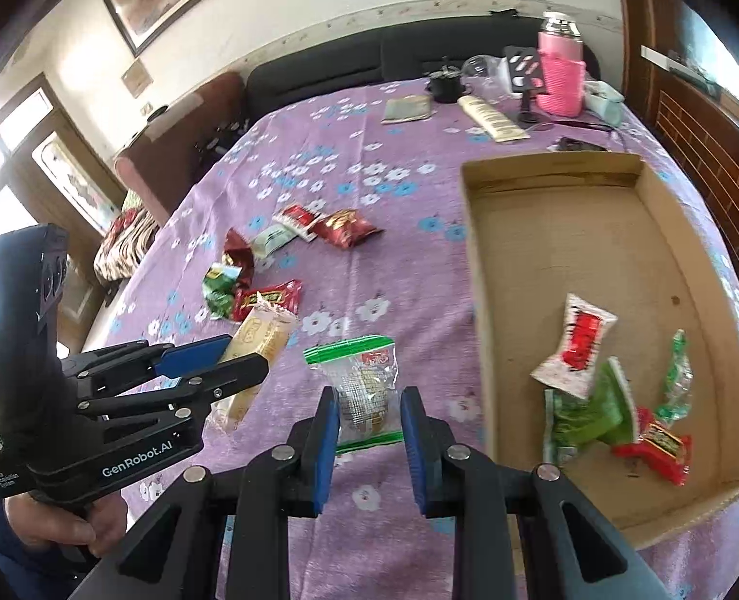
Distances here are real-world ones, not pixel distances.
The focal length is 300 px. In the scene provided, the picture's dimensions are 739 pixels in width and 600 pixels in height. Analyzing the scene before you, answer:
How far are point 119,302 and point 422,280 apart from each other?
1.662 feet

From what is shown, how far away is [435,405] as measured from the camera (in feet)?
0.601

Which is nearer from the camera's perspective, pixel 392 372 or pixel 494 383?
pixel 392 372

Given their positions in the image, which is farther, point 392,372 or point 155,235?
point 155,235

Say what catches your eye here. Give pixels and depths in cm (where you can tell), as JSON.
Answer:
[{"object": "box", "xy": [556, 170], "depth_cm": 22.0}, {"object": "white-and-red sachet", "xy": [578, 349], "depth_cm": 14.5}, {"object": "clear green-trimmed packet", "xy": [360, 392]}]

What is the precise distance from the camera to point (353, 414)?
0.376ft

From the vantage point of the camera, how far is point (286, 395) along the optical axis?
218mm

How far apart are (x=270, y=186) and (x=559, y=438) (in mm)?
456

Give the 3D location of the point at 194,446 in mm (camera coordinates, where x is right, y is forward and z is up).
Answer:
(-73, 96, -59)

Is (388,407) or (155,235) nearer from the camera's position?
(388,407)

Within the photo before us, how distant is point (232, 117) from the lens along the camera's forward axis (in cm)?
135.4

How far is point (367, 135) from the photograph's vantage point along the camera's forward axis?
420 millimetres

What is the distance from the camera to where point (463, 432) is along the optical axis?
6.61 inches

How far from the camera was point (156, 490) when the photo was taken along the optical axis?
0.611 feet

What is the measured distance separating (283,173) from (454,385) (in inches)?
15.45

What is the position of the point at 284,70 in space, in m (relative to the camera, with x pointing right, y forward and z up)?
(-0.471, 1.244, 1.294)

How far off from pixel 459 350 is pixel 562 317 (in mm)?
80

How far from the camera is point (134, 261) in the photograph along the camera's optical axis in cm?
157.7
